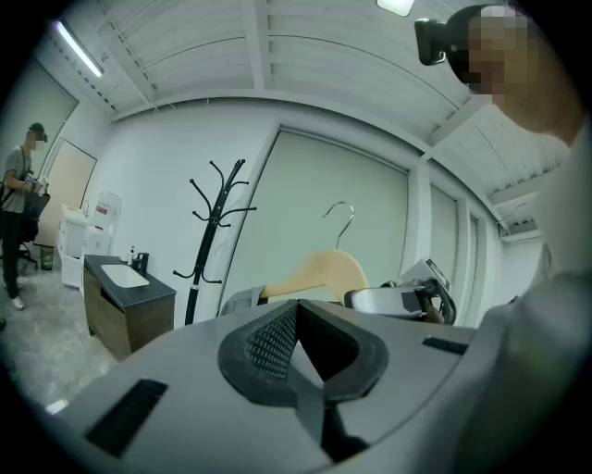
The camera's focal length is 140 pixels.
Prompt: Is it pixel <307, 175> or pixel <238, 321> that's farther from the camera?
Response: pixel <307, 175>

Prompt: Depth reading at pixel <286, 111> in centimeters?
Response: 113.1 centimeters

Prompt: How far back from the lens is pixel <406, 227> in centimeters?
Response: 124.1 centimeters

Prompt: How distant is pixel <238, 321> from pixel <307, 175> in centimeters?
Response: 132.0 centimeters

